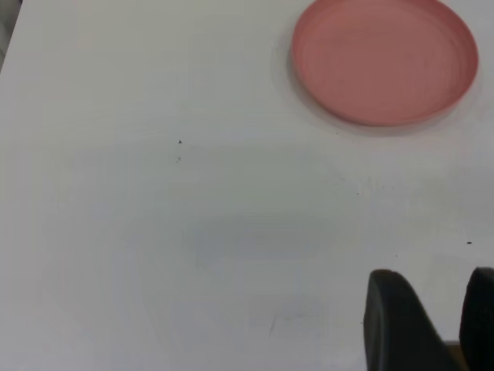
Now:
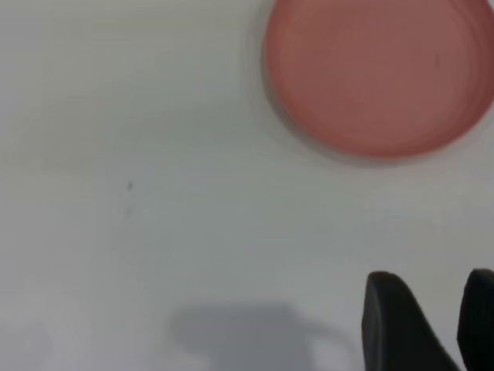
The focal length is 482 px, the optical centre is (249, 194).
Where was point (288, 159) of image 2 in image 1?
[306, 129]
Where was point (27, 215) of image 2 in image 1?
[93, 163]
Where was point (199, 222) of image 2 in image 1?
[233, 172]
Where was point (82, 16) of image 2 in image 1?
[147, 28]
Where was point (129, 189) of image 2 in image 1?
[176, 147]
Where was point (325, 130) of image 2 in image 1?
[337, 109]
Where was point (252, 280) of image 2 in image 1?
[275, 217]
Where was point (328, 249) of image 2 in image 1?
[339, 195]
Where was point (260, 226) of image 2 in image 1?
[283, 177]
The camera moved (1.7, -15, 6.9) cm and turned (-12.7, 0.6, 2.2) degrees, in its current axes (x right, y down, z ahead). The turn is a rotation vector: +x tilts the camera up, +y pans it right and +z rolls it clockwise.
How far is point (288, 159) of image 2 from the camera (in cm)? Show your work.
Match in image 1: (306, 129)
Lens distortion: small
Corrected for the turn = (306, 129) rotated by (12.7, -0.6, -2.2) degrees = (299, 13)
Parallax in y = 13 - 159 = -146 px
Pixels from centre = 13 - 194 = -181 px
Depth = (focal length · move down - pixels from centre · move ahead) / parallax = (482 · (-15) - (-181) · 6.9) / (-146) = (-7230 - (-1248.9)) / (-146) = -5981.1 / (-146) = 41.0 cm
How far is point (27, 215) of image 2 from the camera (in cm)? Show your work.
Match in image 1: (93, 163)
Lens distortion: small
Corrected for the turn = (93, 163) rotated by (12.7, -0.6, -2.2) degrees = (78, 59)
Parallax in y = 59 - 215 = -156 px
Pixels from centre = 59 - 194 = -135 px
Depth = (focal length · move down - pixels from centre · move ahead) / parallax = (482 · (-15) - (-135) · 6.9) / (-156) = (-7230 - (-931.5)) / (-156) = -6298.5 / (-156) = 40.4 cm
